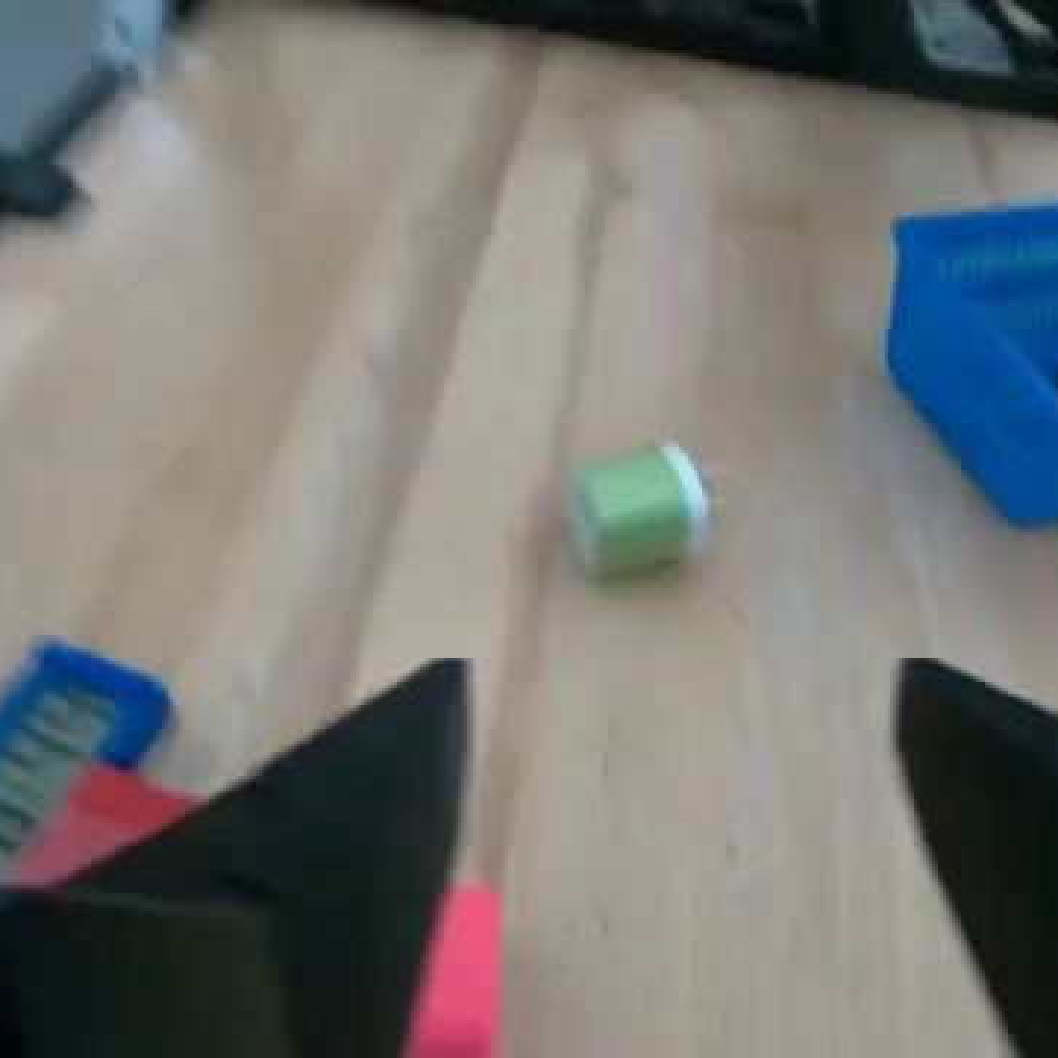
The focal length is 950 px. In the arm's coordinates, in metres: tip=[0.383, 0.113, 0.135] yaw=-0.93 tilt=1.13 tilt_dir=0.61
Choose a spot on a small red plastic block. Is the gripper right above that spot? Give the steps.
Small red plastic block: pixel (456, 1003)
Spot straight below the gripper: (594, 1046)
Offset right in the picture ≈ -0.029 m
Offset up in the picture ≈ -0.003 m
Picture right, in the arm's axes = (cos(yaw), sin(yaw)) = (cos(-0.93), sin(-0.93)) = (0.598, -0.802)
Picture up, in the arm's axes = (-sin(yaw), cos(yaw)) = (0.802, 0.598)
Move = offset right × picture right + offset up × picture up = -0.029 × (0.598, -0.802) + (-0.003) × (0.802, 0.598) = (-0.020, 0.021) m
Goal = tip + move = (0.383, 0.113) + (-0.020, 0.021) = (0.363, 0.134) m
Length of the move = √((-0.020)² + 0.021²) = 0.029 m
Lined up (within 0.02 m)? 0.029 ≥ 0.02, so no
